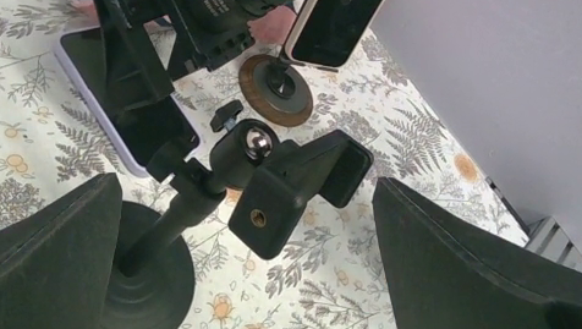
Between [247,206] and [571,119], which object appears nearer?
[247,206]

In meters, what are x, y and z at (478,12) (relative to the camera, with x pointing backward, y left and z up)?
(-0.750, -0.266, 0.217)

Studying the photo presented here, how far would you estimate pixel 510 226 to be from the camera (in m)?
0.72

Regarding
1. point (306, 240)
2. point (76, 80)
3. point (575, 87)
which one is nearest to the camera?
point (76, 80)

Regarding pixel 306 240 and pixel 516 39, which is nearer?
pixel 306 240

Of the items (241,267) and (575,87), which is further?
(575,87)

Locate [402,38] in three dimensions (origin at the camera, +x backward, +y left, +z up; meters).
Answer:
(-0.830, -0.176, 0.200)

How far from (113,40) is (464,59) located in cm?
57.8

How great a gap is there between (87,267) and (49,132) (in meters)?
0.33

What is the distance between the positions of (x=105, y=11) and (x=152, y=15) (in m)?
0.03

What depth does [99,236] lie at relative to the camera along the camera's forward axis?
130mm

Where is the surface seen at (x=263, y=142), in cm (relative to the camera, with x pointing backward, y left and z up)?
(-25.0, 1.4, 1.1)

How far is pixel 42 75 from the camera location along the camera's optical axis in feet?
1.40

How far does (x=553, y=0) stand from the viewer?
68.9cm

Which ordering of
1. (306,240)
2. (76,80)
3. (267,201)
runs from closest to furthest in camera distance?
(267,201) < (76,80) < (306,240)

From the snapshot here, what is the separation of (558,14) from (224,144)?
61.3 centimetres

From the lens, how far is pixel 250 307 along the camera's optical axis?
437mm

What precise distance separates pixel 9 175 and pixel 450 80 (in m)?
0.64

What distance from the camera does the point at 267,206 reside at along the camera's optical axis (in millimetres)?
210

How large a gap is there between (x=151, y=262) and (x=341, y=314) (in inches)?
7.80

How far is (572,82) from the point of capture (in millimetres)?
712

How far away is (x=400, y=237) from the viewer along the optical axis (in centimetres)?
12.9

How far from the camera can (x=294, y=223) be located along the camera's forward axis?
0.21 metres
